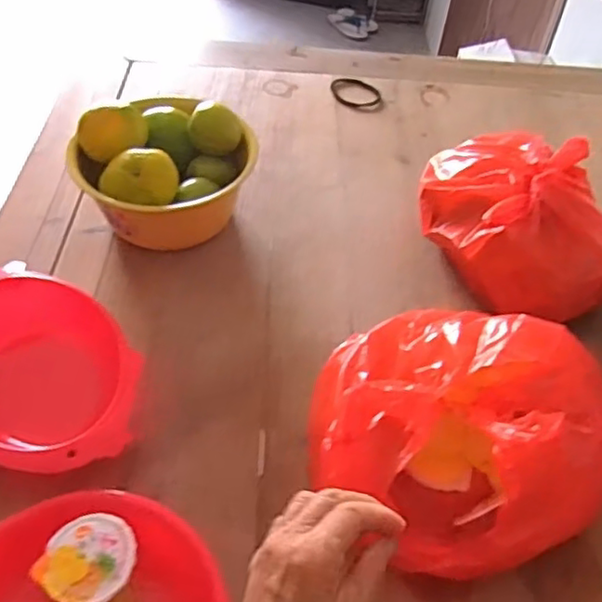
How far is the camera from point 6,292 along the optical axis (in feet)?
1.832

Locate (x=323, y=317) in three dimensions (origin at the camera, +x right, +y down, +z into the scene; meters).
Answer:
(0.022, 0.015, 0.616)

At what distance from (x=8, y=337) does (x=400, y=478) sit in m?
0.351

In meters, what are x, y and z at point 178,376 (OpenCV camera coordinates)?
(-0.107, 0.066, 0.563)

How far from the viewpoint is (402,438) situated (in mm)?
477

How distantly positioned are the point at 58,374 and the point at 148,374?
78 mm

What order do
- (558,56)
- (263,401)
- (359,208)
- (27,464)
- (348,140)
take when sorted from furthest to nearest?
(558,56)
(348,140)
(359,208)
(263,401)
(27,464)

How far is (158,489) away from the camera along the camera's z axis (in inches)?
19.87

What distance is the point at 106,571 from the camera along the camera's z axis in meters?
0.424

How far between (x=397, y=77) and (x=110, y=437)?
666 millimetres

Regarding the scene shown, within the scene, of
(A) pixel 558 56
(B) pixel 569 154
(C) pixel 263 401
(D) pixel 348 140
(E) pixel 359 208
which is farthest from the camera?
(A) pixel 558 56

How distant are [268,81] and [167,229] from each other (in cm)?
36.8

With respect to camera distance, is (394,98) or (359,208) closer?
(359,208)

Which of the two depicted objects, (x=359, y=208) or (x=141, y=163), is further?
(x=359, y=208)

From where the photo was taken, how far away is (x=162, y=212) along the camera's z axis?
611 millimetres

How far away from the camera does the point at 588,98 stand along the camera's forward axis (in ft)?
3.023

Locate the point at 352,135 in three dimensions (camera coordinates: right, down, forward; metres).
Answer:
(0.066, -0.214, 0.816)

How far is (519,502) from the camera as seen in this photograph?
1.427ft

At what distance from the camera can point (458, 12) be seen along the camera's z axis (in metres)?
2.265

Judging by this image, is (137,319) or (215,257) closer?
(137,319)

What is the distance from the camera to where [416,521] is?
0.499 meters

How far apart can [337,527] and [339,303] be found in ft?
1.000

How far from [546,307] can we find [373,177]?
0.282 m
